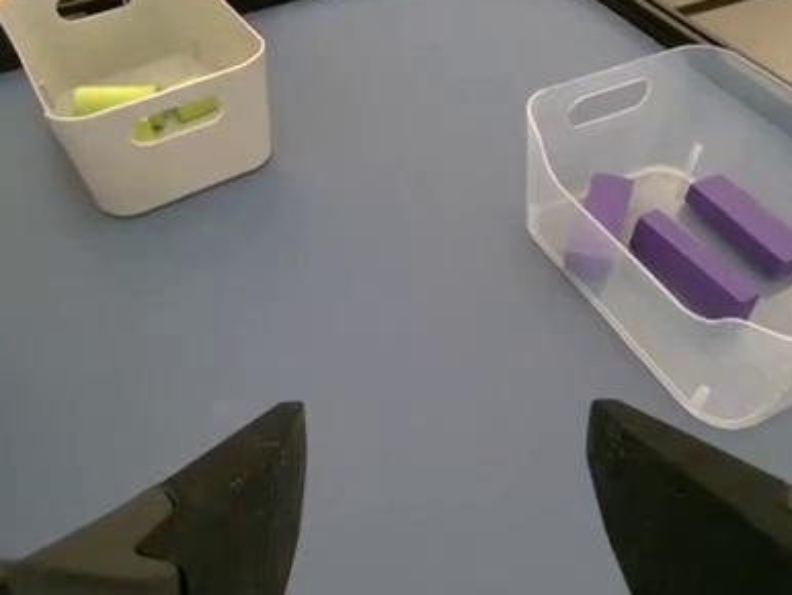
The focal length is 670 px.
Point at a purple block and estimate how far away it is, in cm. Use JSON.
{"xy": [713, 288], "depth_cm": 34.0}
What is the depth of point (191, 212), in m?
0.429
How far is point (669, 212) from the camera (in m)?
0.408
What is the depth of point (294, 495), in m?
0.093
